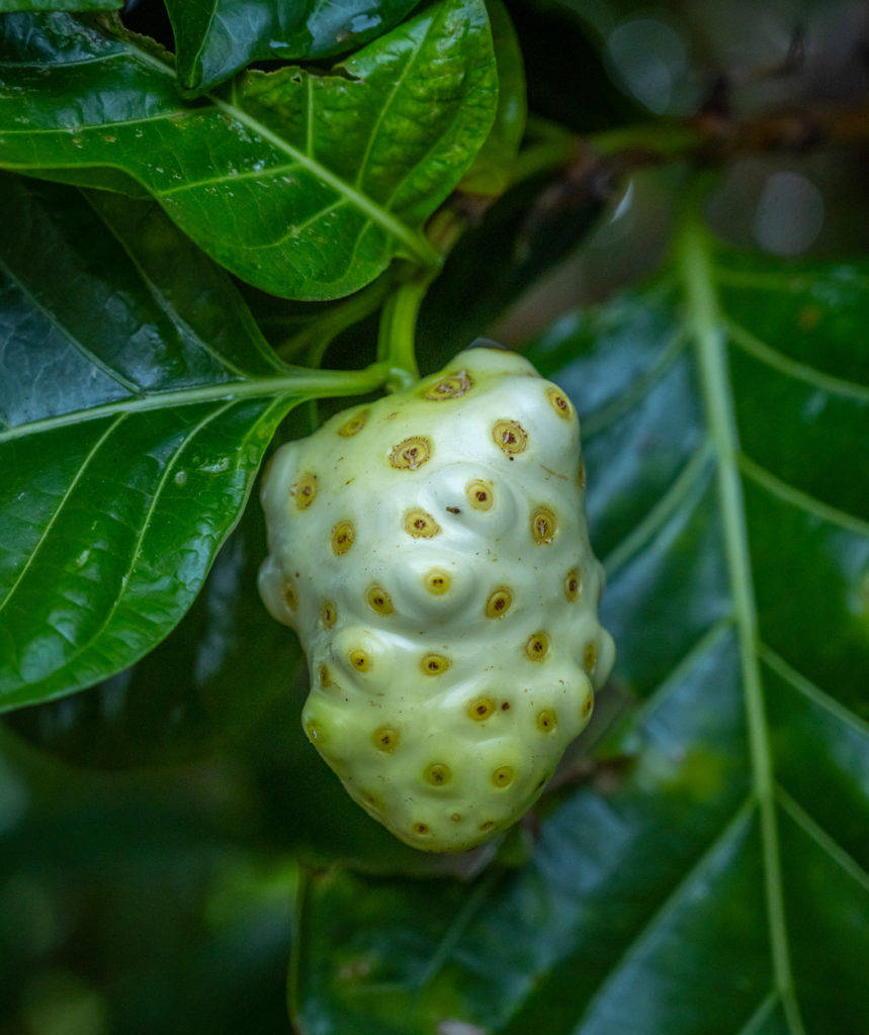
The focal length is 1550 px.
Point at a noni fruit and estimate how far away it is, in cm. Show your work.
Location: (442, 596)
Edges: (438, 377), (446, 849)
Size in pixels = √((446 − 438)² + (849 − 377)²) = 472 px
True size ≈ 7.0 cm
Distance from the camera = focal length × true size ÷ size in pixels = 1550 × 7.0 ÷ 472 = 23.0 cm
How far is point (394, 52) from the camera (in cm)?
24.7
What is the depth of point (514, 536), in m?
0.23
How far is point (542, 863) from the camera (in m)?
0.32
